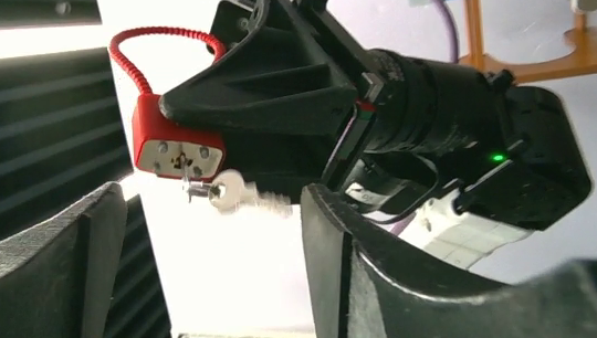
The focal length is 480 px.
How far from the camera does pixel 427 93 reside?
10.43 inches

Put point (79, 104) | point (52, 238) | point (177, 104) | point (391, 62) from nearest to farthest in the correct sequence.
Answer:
1. point (52, 238)
2. point (177, 104)
3. point (391, 62)
4. point (79, 104)

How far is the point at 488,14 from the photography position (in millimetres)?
737

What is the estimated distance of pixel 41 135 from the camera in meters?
2.114

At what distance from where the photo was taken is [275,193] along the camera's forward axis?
224 millimetres

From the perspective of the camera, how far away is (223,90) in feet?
0.637

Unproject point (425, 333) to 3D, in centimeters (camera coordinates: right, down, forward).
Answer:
(1.5, 1.9, 6.0)

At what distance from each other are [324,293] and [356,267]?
0.101ft

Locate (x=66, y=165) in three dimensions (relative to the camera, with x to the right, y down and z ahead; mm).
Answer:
(-1150, -17, 2257)

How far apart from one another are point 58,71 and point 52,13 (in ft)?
0.971

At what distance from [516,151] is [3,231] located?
2162 millimetres

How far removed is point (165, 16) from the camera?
2.812 ft

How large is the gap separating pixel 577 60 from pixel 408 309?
620 millimetres

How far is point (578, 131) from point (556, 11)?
0.181 meters

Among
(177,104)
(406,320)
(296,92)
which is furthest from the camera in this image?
(296,92)

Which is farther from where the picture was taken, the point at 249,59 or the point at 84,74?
the point at 84,74

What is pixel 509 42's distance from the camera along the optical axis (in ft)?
2.438

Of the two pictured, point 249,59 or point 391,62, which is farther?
point 391,62

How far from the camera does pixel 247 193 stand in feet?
0.694

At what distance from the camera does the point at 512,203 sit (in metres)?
0.315

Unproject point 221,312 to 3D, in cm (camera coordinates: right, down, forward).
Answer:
(-16.7, 30.5, 103.6)

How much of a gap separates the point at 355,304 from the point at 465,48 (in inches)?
28.92

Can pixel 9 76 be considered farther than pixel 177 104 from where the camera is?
Yes
